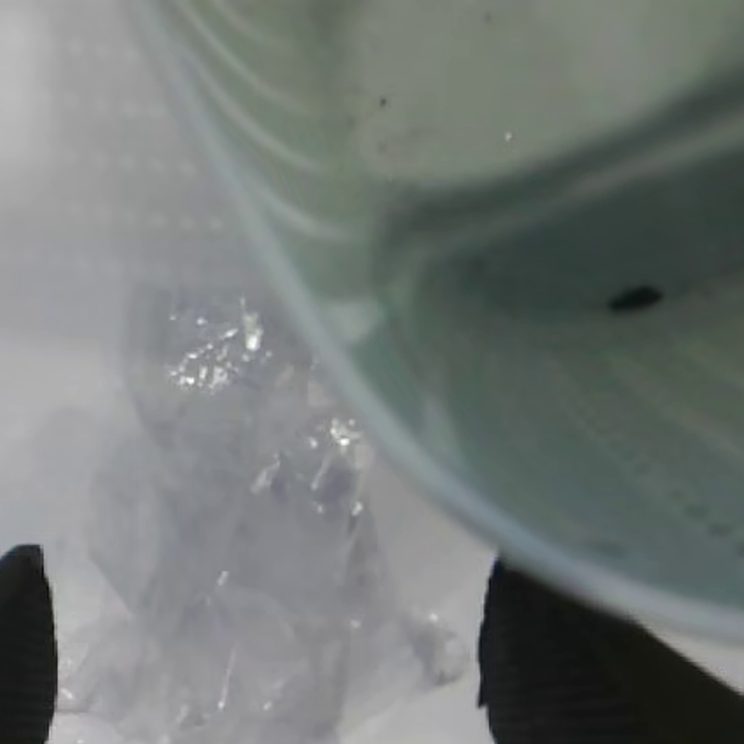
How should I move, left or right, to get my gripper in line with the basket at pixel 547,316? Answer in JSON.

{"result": "right"}

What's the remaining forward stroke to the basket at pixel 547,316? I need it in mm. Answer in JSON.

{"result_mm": 32}

